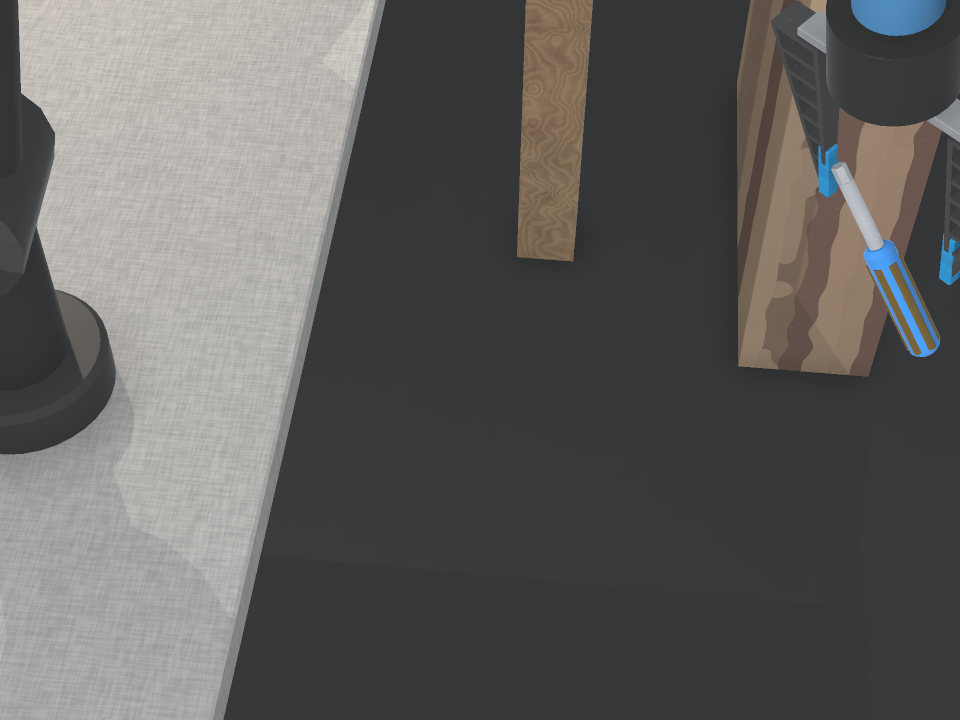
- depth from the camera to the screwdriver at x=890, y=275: 0.885 m.
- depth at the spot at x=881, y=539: 1.917 m.
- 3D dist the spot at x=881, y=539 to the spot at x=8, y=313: 1.295 m.
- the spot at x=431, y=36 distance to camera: 2.528 m.
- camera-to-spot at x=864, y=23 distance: 0.713 m.
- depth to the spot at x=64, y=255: 1.045 m.
